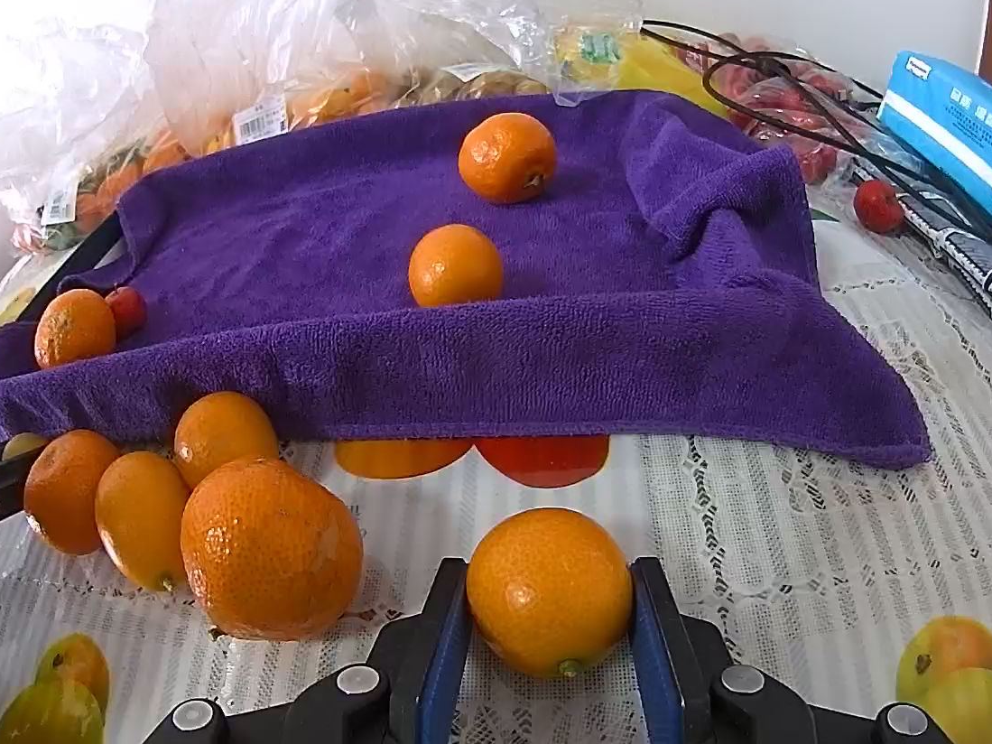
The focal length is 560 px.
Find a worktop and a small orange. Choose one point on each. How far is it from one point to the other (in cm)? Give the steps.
Worktop: pixel (946, 543), depth ~ 12.3 cm
Small orange: pixel (551, 590), depth ~ 9.9 cm
Offset in the image plane ~ 11.0 cm
Depth offset = 12.3 - 9.9 = 2.4 cm
Straight-line distance = sqrt(offset in the image plane**2 + depth offset**2) = sqrt(11.0**2 + 2.4**2) = 11.3 cm
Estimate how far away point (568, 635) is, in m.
0.098
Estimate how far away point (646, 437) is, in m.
0.154
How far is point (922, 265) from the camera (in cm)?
20.7
